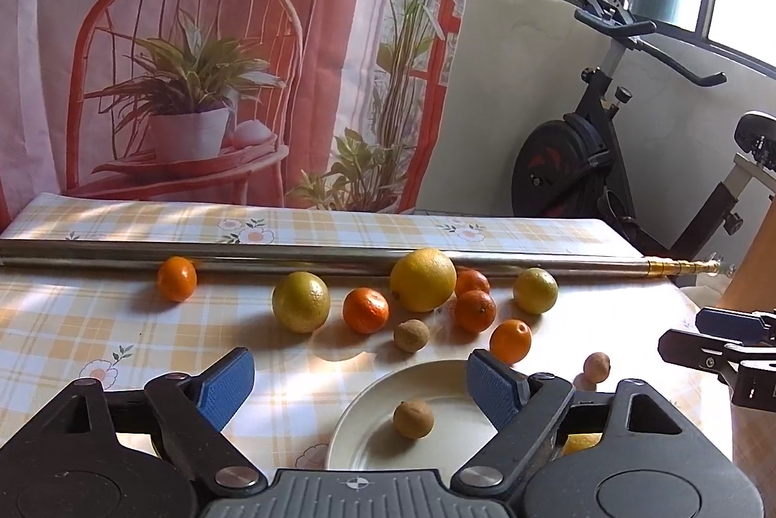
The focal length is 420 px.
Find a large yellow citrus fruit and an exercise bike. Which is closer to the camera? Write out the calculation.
Large yellow citrus fruit: at (422, 278), depth ≈ 35.3 cm
Exercise bike: at (570, 172), depth ≈ 118.5 cm
Compare the depths: 35.3 < 118.5
Answer: large yellow citrus fruit
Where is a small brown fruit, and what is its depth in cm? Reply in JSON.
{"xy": [414, 418], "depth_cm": 24.7}
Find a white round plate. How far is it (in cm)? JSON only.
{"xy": [364, 440], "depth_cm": 24.5}
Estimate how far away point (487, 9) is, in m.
1.245
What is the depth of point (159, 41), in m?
0.492
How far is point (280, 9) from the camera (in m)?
0.599
